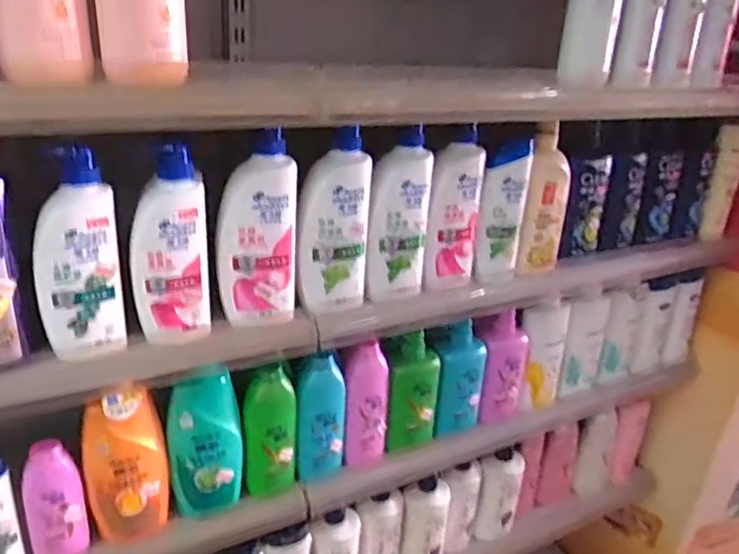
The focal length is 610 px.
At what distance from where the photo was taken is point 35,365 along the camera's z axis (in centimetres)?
63.4

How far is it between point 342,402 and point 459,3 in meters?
0.663

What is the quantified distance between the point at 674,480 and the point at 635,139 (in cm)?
91.6

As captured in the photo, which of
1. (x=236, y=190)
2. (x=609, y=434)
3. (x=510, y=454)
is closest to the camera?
(x=236, y=190)

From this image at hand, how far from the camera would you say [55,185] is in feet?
1.989

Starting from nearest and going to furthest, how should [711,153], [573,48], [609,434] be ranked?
1. [573,48]
2. [711,153]
3. [609,434]

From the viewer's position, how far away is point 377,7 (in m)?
1.094

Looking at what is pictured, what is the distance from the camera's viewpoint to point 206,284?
68.6 centimetres

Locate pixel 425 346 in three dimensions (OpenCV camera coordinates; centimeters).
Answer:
(8.5, 10.5, 92.7)

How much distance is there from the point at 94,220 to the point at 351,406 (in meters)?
0.438

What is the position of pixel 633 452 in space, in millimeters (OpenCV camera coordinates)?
(595, 396, 1376)

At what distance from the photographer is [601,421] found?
1.263 m

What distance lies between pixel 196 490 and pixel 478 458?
22.18 inches

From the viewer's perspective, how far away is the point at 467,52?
3.369 feet

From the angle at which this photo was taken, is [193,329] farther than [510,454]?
No

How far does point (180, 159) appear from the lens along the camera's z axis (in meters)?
0.631

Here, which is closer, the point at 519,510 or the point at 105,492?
the point at 105,492

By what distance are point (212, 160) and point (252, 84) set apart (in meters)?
0.144

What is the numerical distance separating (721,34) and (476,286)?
19.42 inches

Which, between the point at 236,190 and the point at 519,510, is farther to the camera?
the point at 519,510

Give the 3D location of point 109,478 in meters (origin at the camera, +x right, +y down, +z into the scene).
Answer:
(-0.305, 0.237, 0.715)

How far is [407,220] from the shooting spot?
772 millimetres

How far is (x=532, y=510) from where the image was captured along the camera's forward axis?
4.231 feet
